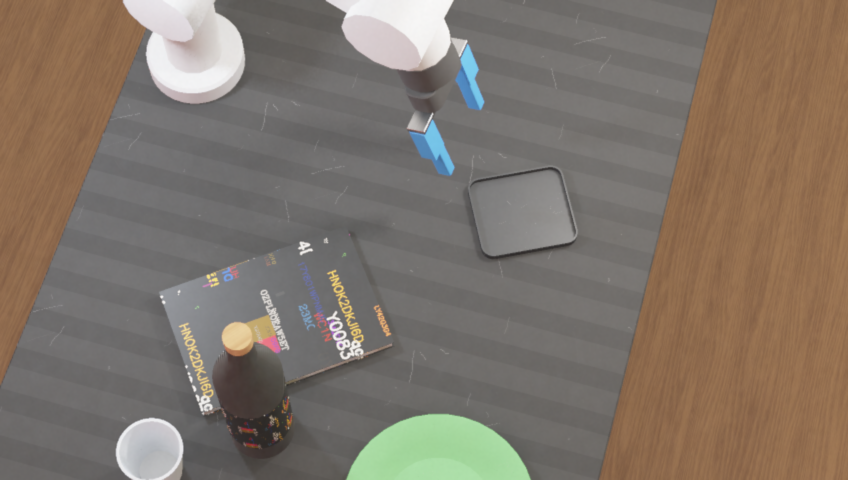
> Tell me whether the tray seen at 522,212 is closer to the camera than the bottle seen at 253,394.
No.
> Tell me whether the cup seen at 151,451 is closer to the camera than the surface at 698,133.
Yes.
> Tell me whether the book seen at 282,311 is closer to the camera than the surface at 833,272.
Yes.
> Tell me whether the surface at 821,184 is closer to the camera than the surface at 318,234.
No.
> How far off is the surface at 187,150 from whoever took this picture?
It's 2.10 m away.
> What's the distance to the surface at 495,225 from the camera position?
2.06 m from the camera.
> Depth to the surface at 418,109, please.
I'd say 1.89 m.
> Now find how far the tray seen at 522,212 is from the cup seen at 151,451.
Looks like 0.54 m.
